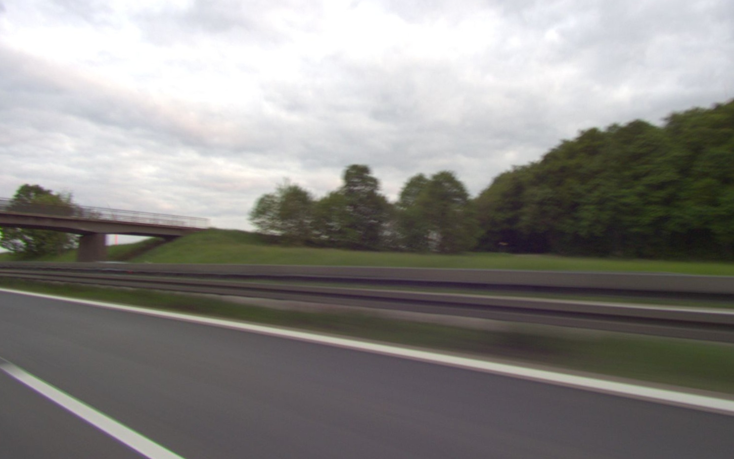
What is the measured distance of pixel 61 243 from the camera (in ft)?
241

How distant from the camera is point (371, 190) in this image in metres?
76.0

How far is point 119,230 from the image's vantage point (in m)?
56.8

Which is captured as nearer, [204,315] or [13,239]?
[204,315]

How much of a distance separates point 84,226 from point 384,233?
4045 cm

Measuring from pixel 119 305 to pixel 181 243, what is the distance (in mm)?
46331

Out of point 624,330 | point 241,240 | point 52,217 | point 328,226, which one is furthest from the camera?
point 328,226

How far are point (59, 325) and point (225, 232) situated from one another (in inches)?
2159

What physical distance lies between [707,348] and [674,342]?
0.51 metres

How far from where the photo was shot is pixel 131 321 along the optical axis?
11.4 metres

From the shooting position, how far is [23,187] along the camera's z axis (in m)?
79.7

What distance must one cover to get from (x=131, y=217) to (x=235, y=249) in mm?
13037

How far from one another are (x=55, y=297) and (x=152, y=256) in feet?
131

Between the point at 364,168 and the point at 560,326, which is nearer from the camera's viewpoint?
the point at 560,326

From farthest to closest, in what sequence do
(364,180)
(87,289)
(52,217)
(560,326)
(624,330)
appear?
(364,180) > (52,217) > (87,289) > (560,326) > (624,330)

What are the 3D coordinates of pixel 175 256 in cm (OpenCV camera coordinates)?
(-1996, 278, 5276)

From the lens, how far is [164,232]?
60.4m

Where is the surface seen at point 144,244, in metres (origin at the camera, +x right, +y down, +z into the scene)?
(-28.52, 1.95, 64.97)

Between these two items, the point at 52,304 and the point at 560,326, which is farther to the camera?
the point at 52,304

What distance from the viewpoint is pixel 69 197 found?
242ft

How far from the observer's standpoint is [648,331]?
564cm

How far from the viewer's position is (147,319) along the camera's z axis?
37.8 ft

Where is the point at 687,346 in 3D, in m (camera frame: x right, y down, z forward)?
(4.34, 1.53, 6.43)
